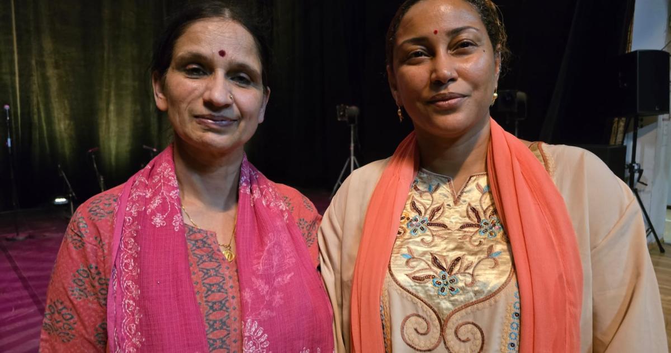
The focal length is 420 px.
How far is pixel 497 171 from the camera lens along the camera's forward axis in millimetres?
1108

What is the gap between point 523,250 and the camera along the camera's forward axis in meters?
1.00

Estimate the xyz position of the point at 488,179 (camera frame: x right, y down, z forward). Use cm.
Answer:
(42, 1, 115)

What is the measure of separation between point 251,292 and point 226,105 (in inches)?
19.1

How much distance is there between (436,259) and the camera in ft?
3.50

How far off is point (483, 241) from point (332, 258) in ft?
1.44

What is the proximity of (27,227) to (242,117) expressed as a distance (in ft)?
11.6

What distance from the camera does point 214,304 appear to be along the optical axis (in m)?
1.05

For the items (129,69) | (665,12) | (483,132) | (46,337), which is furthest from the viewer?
(129,69)

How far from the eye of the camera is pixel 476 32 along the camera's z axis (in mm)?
1088

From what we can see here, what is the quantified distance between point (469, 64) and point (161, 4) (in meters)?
4.71

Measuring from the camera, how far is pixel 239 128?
1.13 metres

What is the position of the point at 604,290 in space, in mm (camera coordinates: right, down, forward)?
(642, 272, 998)

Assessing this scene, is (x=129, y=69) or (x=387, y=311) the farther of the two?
(x=129, y=69)

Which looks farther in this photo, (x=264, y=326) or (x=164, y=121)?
(x=164, y=121)

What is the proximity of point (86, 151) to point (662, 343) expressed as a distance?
4991 mm

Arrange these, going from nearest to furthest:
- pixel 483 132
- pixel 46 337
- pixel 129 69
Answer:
pixel 46 337
pixel 483 132
pixel 129 69

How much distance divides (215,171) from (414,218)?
58 centimetres

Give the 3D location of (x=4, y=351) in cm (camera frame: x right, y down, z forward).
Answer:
(-157, 82, 197)

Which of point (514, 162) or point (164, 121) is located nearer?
point (514, 162)

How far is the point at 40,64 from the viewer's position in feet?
13.7

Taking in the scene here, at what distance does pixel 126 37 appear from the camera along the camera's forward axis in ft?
15.4

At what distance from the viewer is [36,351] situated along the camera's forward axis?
1.96m
